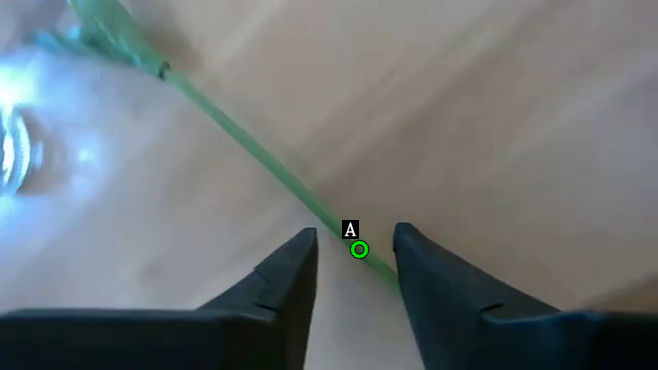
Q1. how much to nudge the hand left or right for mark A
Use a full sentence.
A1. The left/right displacement of mark A relative to the tool tip is 0.2 centimetres to the left.

